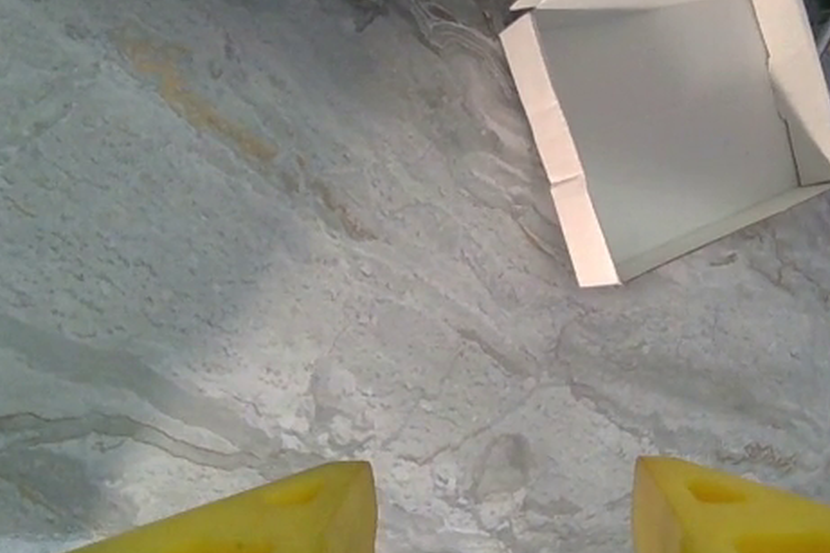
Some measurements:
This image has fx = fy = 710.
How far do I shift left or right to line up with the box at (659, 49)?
8.9 cm right
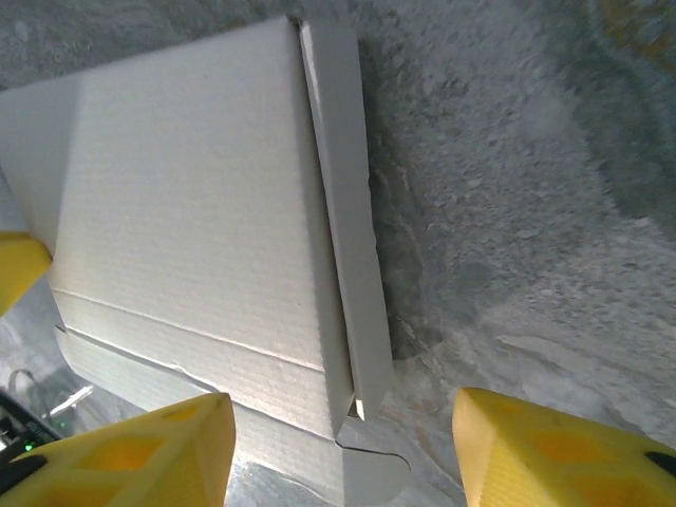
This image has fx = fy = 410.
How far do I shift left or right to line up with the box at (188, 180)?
5.0 cm left
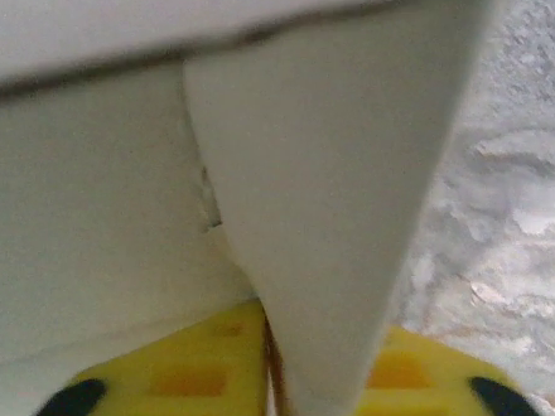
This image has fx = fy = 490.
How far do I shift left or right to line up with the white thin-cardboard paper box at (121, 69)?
3.3 cm left
